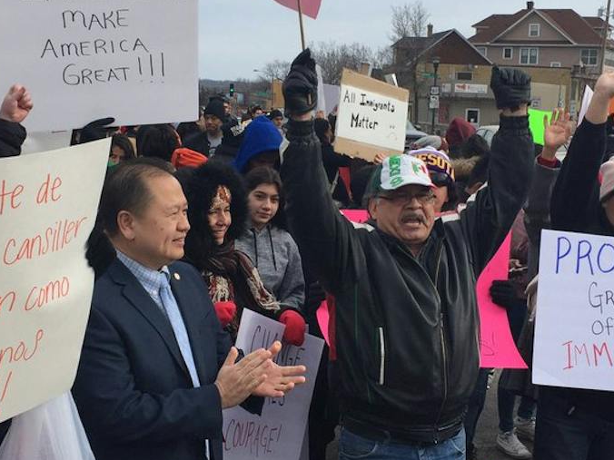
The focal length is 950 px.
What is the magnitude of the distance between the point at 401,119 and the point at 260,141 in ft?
4.20

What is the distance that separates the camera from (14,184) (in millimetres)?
2065

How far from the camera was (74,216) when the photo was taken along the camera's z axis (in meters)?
2.25

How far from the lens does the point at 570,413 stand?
3.69 metres

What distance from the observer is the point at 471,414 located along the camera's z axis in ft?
16.2

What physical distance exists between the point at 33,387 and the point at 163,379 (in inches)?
18.4

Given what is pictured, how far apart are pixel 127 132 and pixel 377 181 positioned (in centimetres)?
481

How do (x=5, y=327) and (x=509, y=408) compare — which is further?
(x=509, y=408)

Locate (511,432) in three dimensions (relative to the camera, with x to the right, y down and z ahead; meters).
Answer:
(1.27, 1.26, 5.84)

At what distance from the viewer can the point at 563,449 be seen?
3.70 metres

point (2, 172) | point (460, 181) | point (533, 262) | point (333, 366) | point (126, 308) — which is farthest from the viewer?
point (460, 181)

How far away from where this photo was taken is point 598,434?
146 inches

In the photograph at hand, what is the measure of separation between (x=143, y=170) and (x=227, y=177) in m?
1.36

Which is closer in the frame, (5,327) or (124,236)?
(5,327)

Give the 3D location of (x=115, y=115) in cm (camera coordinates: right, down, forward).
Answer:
(-78, -47, 394)

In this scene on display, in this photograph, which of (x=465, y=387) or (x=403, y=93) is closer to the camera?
(x=465, y=387)

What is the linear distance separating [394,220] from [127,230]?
838 millimetres

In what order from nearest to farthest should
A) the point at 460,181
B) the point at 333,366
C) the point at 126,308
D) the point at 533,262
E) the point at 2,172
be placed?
the point at 2,172 → the point at 126,308 → the point at 333,366 → the point at 533,262 → the point at 460,181

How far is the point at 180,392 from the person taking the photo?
2532 millimetres

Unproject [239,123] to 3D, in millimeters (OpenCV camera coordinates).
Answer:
(-1123, -1774, 15893)

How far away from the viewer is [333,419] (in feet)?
12.1

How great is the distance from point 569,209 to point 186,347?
6.14ft

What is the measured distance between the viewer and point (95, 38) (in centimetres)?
388
